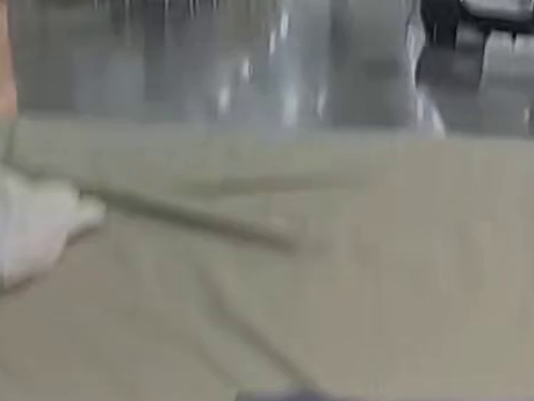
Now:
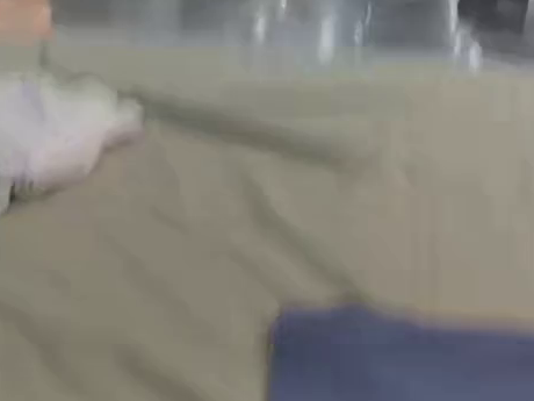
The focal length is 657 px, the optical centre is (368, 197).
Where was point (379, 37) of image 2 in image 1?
[339, 103]
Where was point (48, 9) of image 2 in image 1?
[13, 87]
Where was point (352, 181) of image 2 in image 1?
[302, 267]
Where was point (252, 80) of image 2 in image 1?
[208, 166]
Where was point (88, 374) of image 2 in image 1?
out of view
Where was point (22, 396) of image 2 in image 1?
out of view
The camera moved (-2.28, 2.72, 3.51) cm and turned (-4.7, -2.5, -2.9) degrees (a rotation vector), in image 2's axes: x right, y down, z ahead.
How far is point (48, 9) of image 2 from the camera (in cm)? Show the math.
Same point in image 1: (13, 87)
Lens distortion: too large to triangulate
Estimated depth ~ 302.7 cm
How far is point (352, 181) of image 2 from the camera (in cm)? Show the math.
Same point in image 1: (302, 267)
Lens distortion: small
Without the rotation = (302, 267) rotated by (4.7, 2.5, 2.9) degrees = (329, 210)
Shift in y = 210 - 181 = 29 px
Pixels from centre = 210 - 197 = 13 px
Depth = (focal length * move down - pixels from centre * move ahead) / shift = (657 * 2.72 - 13 * 3.51) / 29 = (1787.04 - 45.63) / 29 = 1741.41 / 29 = 60.0 cm
